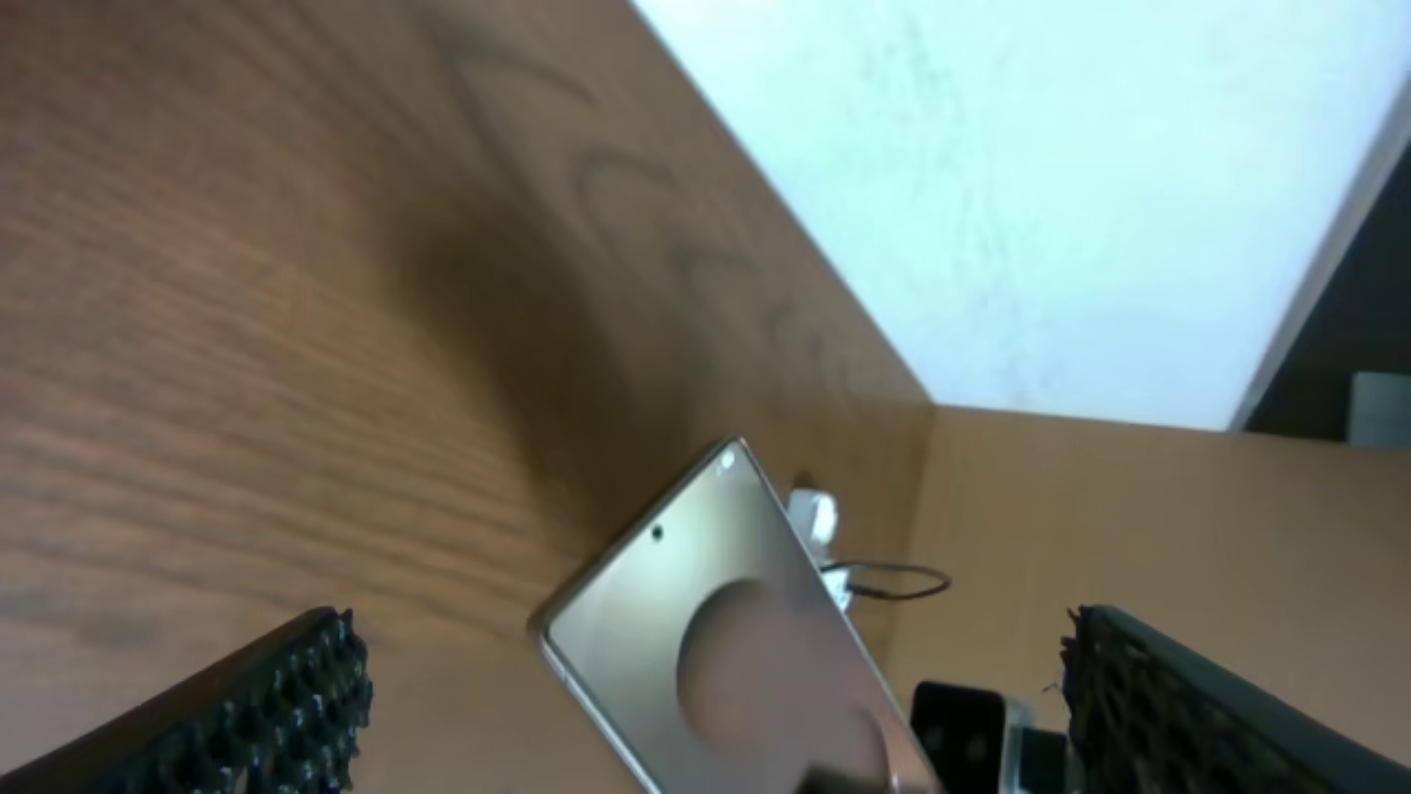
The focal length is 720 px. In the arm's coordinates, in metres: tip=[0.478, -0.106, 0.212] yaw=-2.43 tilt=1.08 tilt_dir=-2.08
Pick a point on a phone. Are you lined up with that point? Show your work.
Phone: pixel (708, 658)
Going straight down, the gripper lands at: (46, 453)
Error right in the image: about 0.068 m
Error up in the image: about -0.043 m
Image right, in the arm's axes = (cos(yaw), sin(yaw)) = (cos(-2.43), sin(-2.43)) = (-0.757, -0.653)
Image up, in the arm's axes = (-sin(yaw), cos(yaw)) = (0.653, -0.757)
Move = error right * image right + error up * image up = 0.068 * (-0.757, -0.653) + (-0.043) * (0.653, -0.757) = (-0.080, -0.012) m
Goal = tip + move = (0.478, -0.106) + (-0.080, -0.012) = (0.398, -0.118) m
Length of the move = sqrt((-0.080)^2 + (-0.012)^2) = 0.081 m
Lined up (within 0.02 m)? 0.081 >= 0.02, so no
